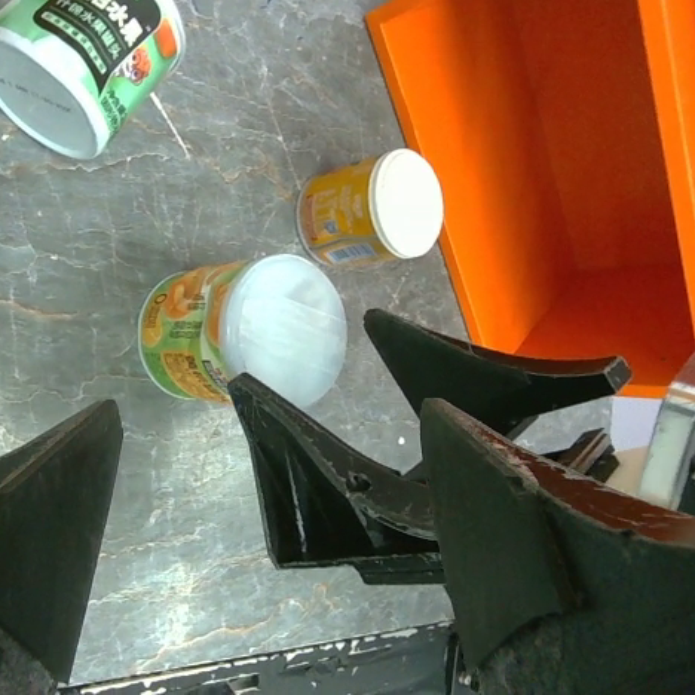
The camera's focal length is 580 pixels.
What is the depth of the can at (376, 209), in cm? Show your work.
True size ~ 9.4 cm
Edge pixels: (298, 225), (441, 196)
Size in pixels = sqrt((441 - 298)**2 + (225 - 196)**2) = 146 px
Distance from the camera = focal length * true size / size in pixels = 580 * 9.4 / 146 = 37.3 cm
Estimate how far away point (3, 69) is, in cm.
23.8
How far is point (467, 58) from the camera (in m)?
0.514
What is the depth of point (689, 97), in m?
0.353
